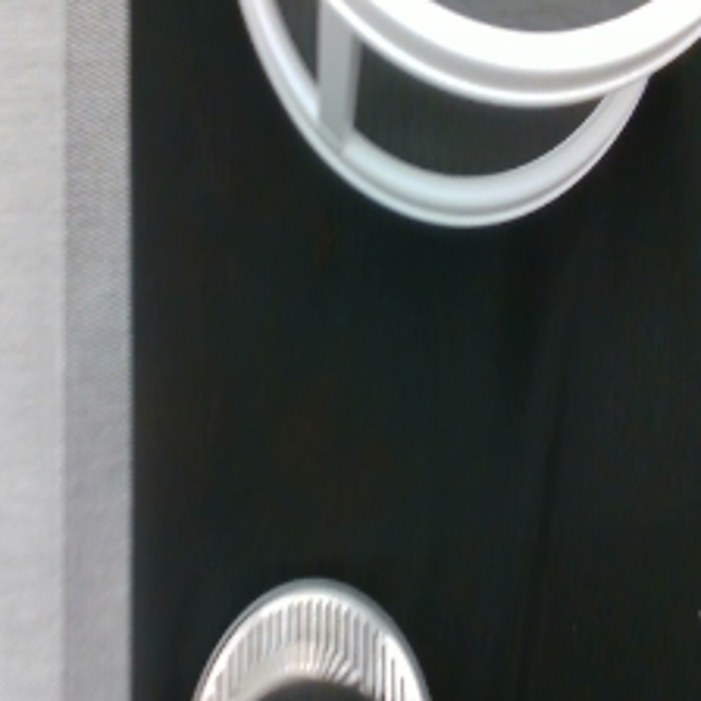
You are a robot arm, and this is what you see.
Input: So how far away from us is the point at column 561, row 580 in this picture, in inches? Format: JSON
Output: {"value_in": 20}
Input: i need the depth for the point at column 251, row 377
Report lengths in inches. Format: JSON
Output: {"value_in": 20}
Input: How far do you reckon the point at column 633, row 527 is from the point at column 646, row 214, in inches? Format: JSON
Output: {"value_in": 6}
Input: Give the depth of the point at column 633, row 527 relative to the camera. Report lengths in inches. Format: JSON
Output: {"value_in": 20}
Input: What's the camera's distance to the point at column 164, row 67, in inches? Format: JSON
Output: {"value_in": 20}
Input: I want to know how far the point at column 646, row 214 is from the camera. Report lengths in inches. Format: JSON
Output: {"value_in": 21}
